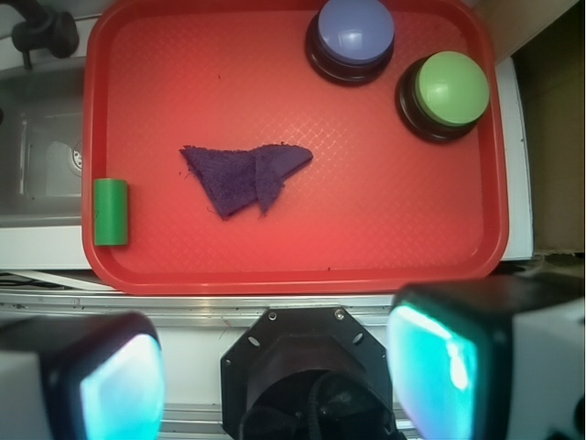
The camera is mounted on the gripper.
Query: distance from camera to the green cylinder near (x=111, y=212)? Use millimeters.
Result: 265
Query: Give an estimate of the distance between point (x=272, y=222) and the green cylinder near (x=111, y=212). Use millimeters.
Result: 146
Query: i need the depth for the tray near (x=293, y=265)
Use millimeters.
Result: 287
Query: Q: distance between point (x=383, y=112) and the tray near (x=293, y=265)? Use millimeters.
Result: 174
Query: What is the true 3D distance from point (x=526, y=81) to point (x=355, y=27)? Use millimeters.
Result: 211
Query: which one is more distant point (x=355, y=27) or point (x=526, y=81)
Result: point (x=526, y=81)
